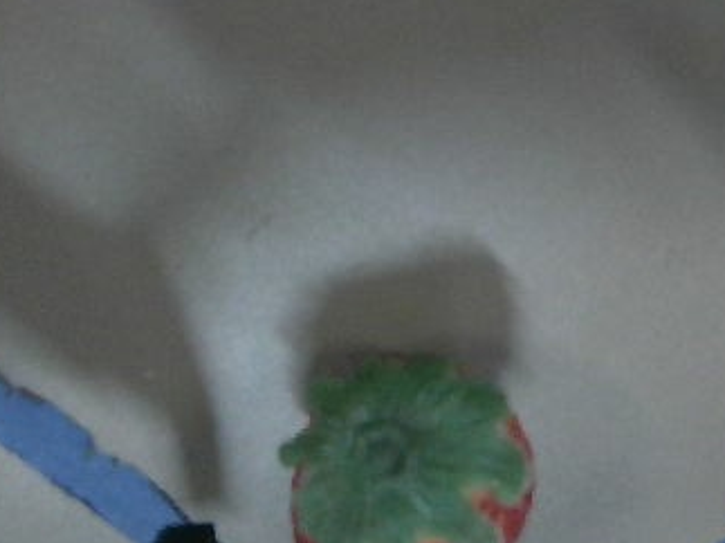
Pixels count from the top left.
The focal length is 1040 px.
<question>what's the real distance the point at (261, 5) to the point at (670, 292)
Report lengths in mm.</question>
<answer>71 mm</answer>
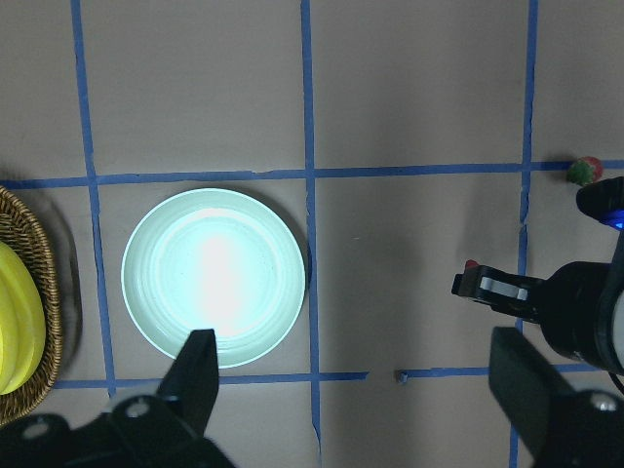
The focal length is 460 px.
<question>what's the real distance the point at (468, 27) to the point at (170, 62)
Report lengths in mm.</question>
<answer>315 mm</answer>
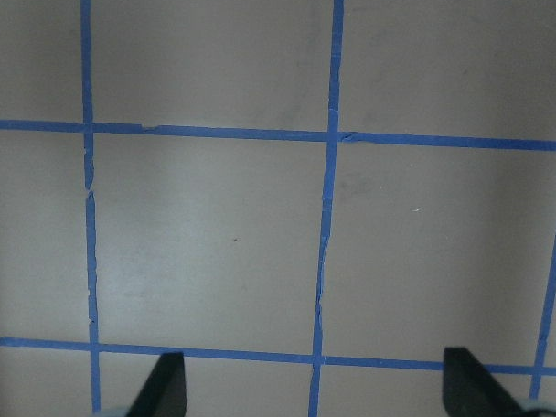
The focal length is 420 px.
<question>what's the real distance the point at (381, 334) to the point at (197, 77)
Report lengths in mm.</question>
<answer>326 mm</answer>
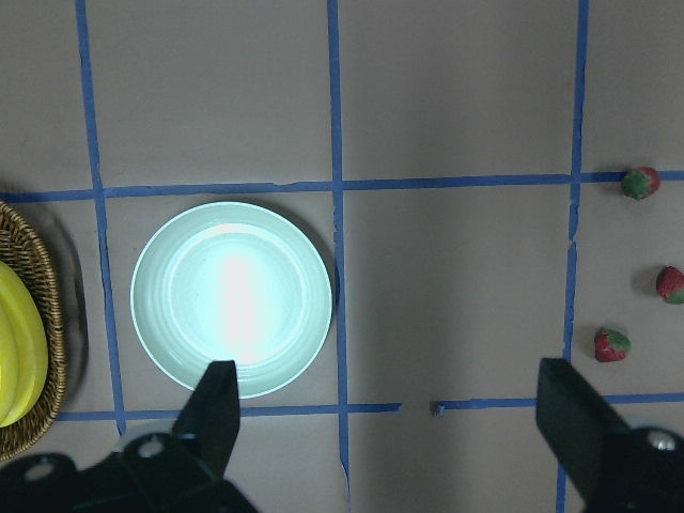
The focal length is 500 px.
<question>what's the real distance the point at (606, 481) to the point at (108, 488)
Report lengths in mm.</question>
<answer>89 mm</answer>
